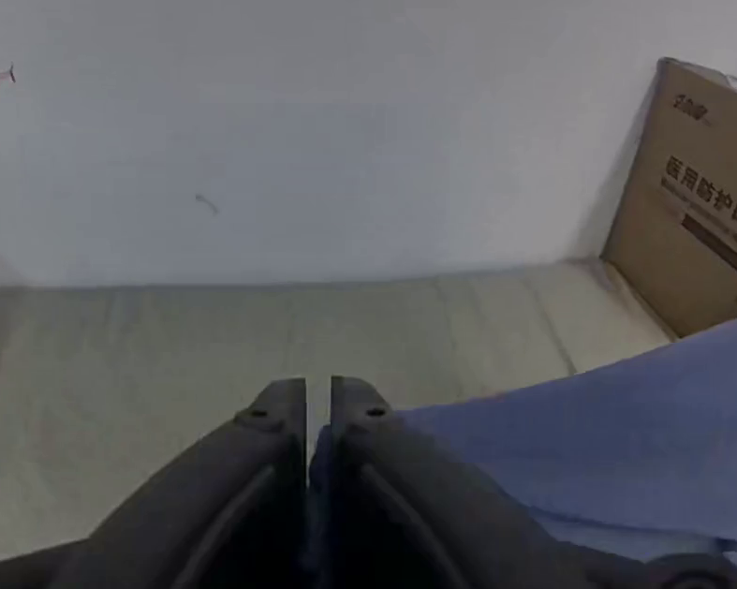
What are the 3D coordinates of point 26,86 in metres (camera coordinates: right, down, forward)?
(-0.515, -0.290, 0.644)

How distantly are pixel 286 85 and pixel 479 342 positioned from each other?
545 millimetres

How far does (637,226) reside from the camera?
3.693 feet

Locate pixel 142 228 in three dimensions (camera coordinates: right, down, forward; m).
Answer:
(-0.385, -0.101, 0.852)

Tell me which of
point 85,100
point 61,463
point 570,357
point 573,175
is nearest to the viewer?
point 61,463

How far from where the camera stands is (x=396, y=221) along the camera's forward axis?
3.251 ft

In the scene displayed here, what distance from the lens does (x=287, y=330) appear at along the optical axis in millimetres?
894

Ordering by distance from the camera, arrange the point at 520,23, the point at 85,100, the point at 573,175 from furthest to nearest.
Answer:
the point at 573,175, the point at 520,23, the point at 85,100

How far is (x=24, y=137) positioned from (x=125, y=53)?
0.220 meters

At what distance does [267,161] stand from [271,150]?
21 mm

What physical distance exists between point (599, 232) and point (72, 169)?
1119 millimetres

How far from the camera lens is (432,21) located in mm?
766

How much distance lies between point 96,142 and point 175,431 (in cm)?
45.5

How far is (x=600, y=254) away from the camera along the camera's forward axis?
1240mm

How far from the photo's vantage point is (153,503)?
0.240ft

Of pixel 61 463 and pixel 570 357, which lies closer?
pixel 61 463

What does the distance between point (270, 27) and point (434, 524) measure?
773mm

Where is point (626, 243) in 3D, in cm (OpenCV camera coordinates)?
(60.6, -9.3, 117.0)

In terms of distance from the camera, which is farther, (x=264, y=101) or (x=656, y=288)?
(x=656, y=288)

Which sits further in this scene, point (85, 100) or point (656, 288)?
point (656, 288)

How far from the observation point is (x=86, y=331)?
79.4 cm

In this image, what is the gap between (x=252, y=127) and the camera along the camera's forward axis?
2.614ft

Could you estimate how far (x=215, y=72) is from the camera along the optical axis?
0.722m
